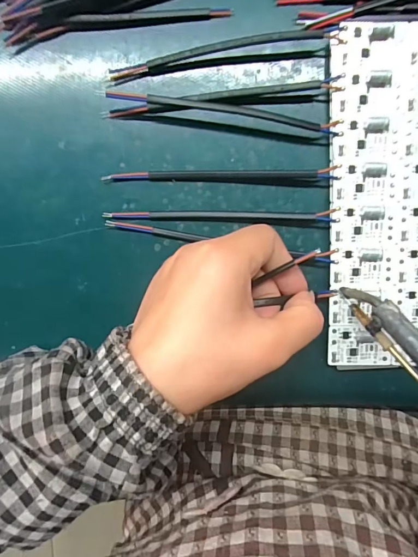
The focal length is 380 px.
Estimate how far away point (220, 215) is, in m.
0.232
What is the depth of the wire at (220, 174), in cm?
23.3
